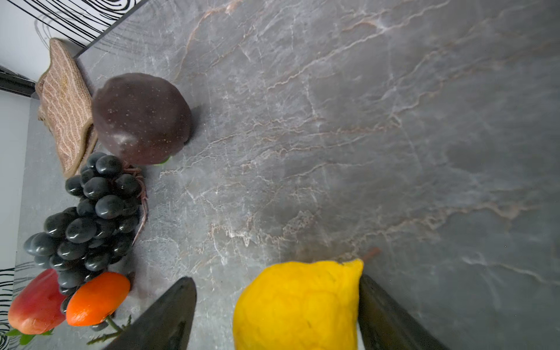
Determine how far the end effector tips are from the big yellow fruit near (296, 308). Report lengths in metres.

0.022 meters from the fingertips.

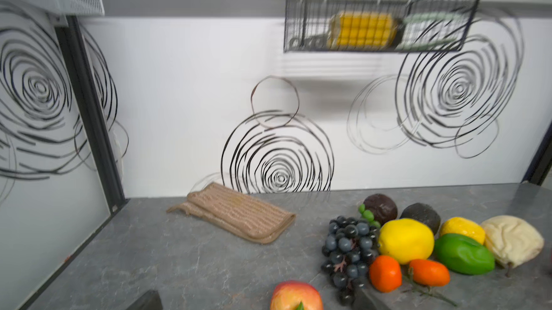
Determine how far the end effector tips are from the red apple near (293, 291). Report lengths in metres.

0.153 meters from the fingertips.

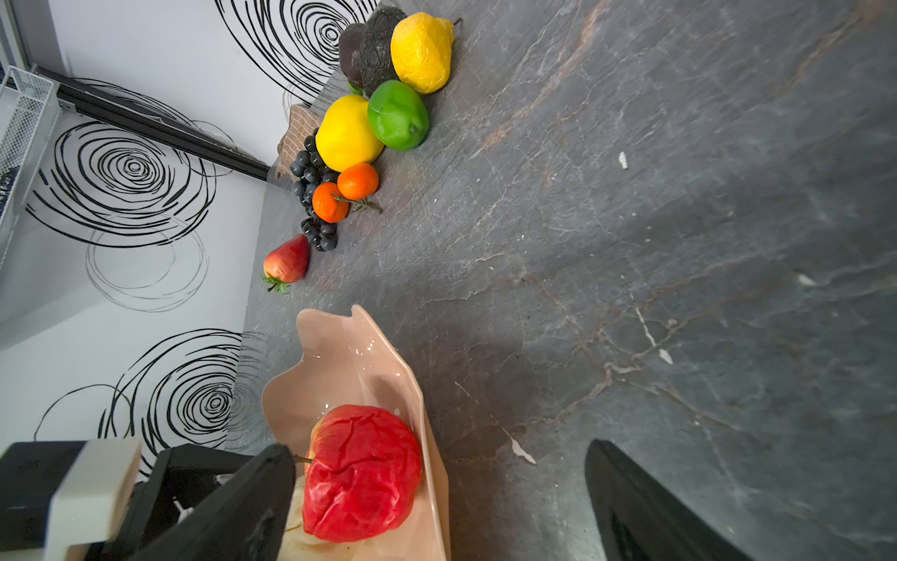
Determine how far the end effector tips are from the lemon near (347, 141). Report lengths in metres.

0.304 meters from the fingertips.

